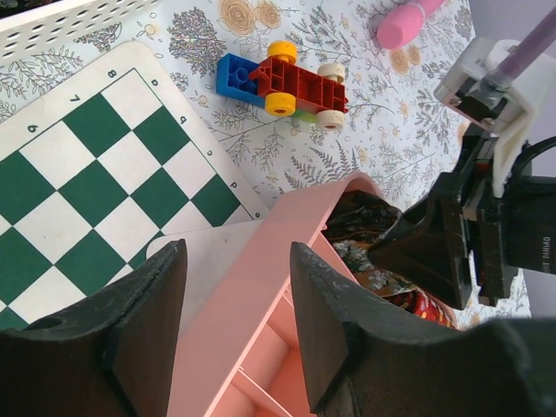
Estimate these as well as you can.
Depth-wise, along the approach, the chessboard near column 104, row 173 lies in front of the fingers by 5 inches.
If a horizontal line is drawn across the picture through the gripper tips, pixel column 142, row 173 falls above it.
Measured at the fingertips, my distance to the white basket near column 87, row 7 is 7 inches.
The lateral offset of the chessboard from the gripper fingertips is 4 inches left.
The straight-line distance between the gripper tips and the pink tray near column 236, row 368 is 5 inches.
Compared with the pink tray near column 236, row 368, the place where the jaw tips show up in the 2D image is higher.
